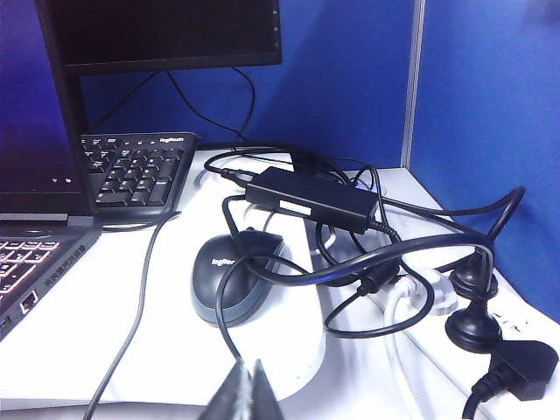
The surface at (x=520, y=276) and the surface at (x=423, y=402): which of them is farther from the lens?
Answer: The surface at (x=520, y=276)
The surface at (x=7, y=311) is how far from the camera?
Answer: 0.268 meters
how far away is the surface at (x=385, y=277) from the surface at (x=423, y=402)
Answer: 0.103 meters
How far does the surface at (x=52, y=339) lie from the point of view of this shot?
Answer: 0.264 meters
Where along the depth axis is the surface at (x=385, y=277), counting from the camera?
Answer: 0.339 meters
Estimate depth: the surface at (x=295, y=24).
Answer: 0.594 meters
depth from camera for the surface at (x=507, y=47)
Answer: 0.369 meters
